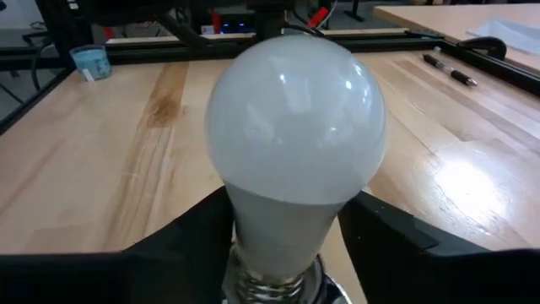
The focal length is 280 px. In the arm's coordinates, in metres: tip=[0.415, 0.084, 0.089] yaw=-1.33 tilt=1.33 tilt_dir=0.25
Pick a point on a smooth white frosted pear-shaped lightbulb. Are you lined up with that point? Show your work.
Smooth white frosted pear-shaped lightbulb: at (295, 111)
Spot straight below the gripper: (295, 197)
Offset right in the picture ≈ -0.004 m
Offset up in the picture ≈ -0.025 m (as if seen from straight overhead; perspective puts the point's pixel above the landing spot)
Picture right, in the arm's axes = (cos(yaw), sin(yaw)) = (cos(-1.33), sin(-1.33)) = (0.238, -0.971)
Picture up, in the arm's axes = (-sin(yaw), cos(yaw)) = (0.971, 0.238)
Move = offset right × picture right + offset up × picture up = -0.004 × (0.238, -0.971) + (-0.025) × (0.971, 0.238) = (-0.025, -0.002) m
Goal = tip + move = (0.415, 0.084) + (-0.025, -0.002) = (0.390, 0.082) m
Distance to move = √((-0.025)² + (-0.002)²) = 0.025 m
Lined up (within 0.02 m)? 0.025 ≥ 0.02, so no
